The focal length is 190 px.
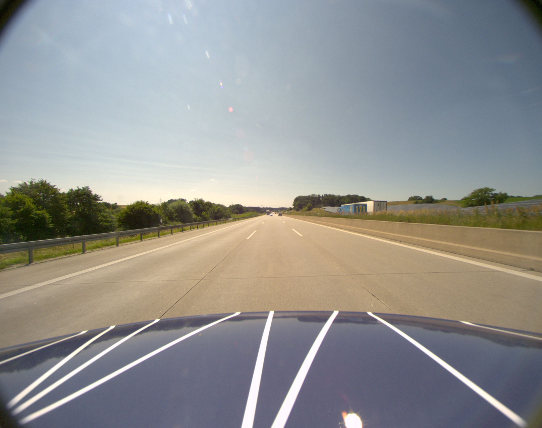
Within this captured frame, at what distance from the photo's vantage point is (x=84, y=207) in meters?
43.6

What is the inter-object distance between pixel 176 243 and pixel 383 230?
12.1m

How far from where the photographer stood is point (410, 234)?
28.0ft

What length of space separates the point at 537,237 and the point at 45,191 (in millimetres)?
56979

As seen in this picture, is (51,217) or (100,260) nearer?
(100,260)

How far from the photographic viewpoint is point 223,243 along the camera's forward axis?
11.2 meters

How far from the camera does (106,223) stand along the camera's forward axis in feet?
143

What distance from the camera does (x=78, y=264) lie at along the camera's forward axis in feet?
23.4

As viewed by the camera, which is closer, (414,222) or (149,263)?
(149,263)

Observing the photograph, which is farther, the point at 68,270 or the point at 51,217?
the point at 51,217

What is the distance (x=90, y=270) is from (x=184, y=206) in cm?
6063

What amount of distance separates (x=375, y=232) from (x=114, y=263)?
42.2ft

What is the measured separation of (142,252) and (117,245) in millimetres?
3502

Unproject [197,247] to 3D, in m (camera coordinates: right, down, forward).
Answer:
(-3.90, 1.66, 9.89)

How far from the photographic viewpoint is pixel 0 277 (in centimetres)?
580

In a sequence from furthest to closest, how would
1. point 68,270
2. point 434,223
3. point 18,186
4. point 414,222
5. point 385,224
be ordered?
point 18,186, point 385,224, point 414,222, point 434,223, point 68,270

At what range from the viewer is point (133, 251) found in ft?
31.7

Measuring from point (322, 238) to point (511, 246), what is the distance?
7.50 meters

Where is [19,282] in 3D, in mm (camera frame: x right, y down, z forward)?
(-7073, 1845, 5324)

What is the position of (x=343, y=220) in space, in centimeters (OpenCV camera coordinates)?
(628, 40, 1669)

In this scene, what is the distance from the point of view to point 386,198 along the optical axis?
116 ft

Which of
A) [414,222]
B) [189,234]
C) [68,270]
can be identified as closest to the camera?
[68,270]

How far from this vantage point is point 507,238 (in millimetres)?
4997
